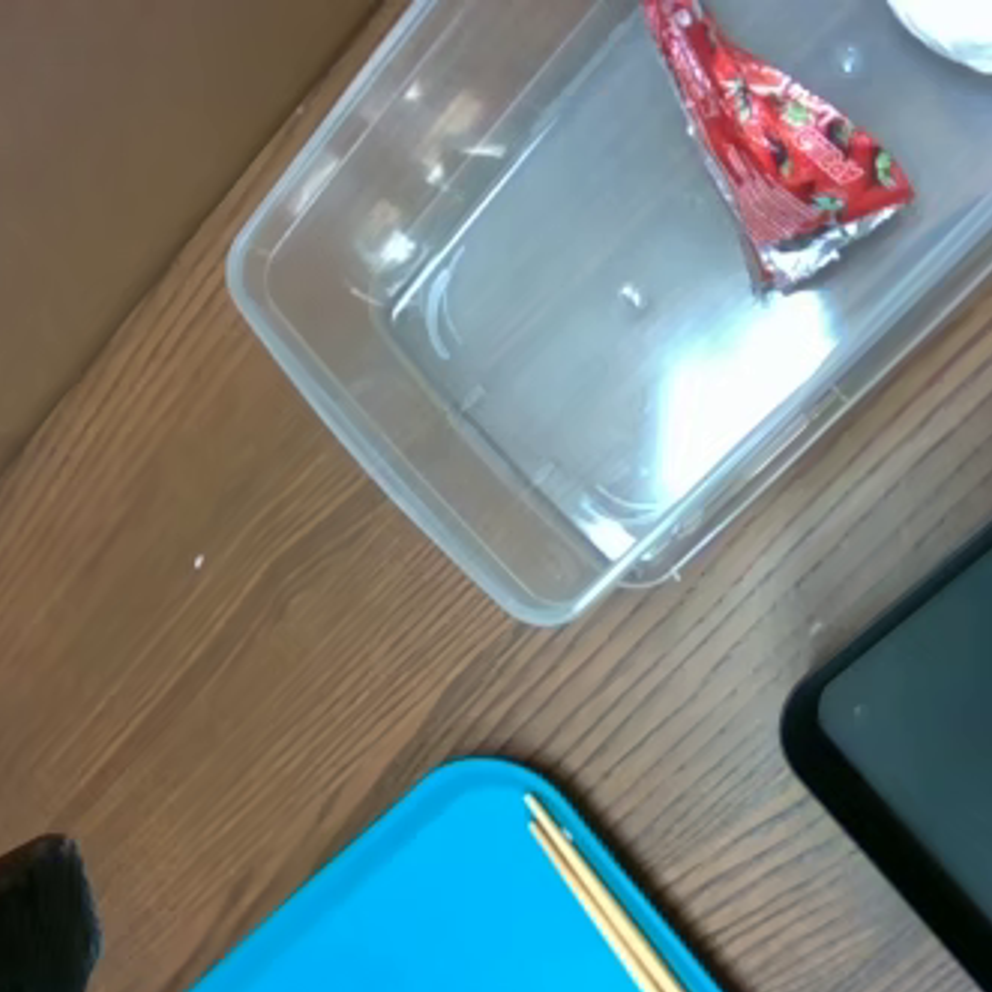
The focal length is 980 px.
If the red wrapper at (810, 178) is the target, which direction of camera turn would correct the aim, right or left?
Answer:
right
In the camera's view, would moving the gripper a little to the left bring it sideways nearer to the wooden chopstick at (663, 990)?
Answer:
no
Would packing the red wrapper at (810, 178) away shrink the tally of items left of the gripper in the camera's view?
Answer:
no
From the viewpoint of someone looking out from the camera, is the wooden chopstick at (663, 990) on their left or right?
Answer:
right
